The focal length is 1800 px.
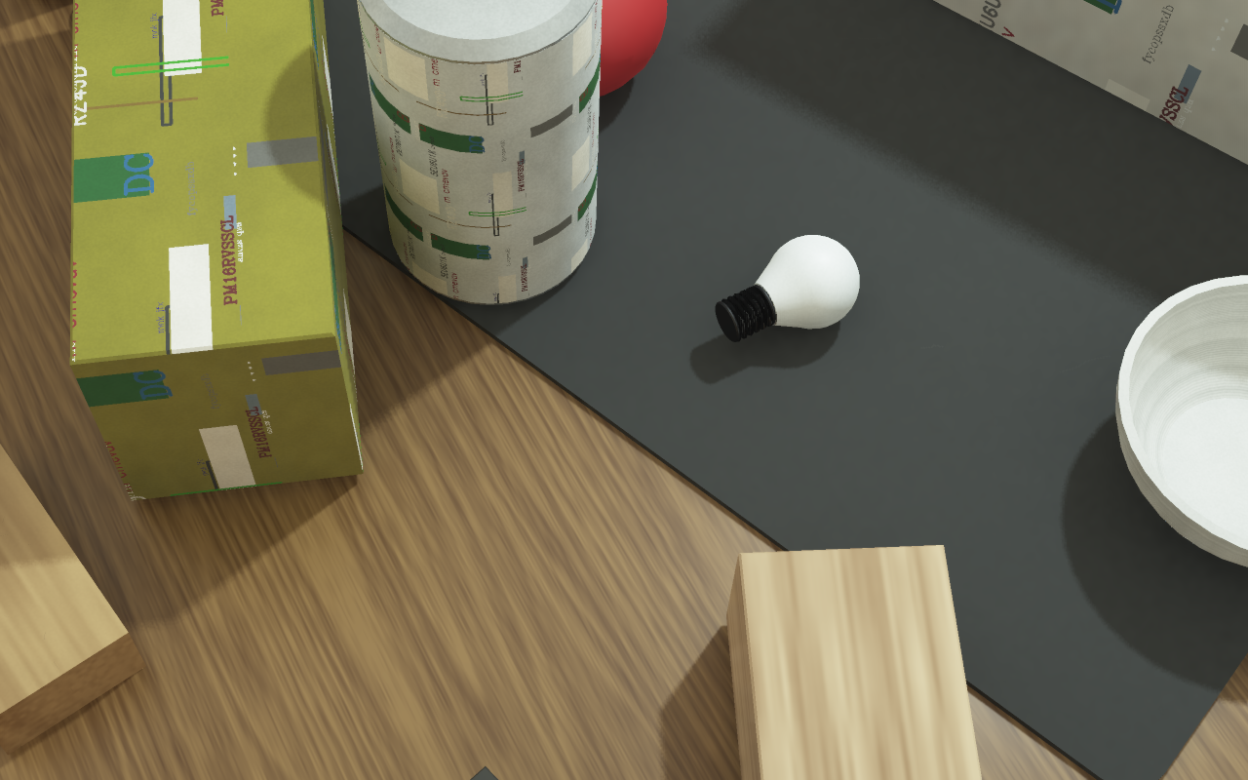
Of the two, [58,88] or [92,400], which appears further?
[58,88]

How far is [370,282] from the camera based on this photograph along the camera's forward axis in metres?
0.571

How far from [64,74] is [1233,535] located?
403mm

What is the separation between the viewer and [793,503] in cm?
53.3

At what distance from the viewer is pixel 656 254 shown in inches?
22.71

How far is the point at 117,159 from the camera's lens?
493 millimetres

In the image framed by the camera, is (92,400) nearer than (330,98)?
Yes

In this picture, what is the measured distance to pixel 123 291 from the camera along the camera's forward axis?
1.546 feet

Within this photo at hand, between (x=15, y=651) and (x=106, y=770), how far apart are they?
0.135 feet

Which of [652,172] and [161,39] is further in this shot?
[652,172]

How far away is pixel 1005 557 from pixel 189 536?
23.8 cm

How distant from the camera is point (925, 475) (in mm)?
539

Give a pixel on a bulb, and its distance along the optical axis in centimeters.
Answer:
(795,290), 54.3 centimeters

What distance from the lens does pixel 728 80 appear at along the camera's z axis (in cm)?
61.4

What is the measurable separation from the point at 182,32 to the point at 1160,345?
0.301m

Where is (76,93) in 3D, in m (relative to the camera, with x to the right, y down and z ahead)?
(-0.153, -0.083, 0.504)

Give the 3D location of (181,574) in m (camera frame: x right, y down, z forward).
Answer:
(-0.127, 0.053, 0.518)

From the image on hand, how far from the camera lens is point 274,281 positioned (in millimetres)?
474
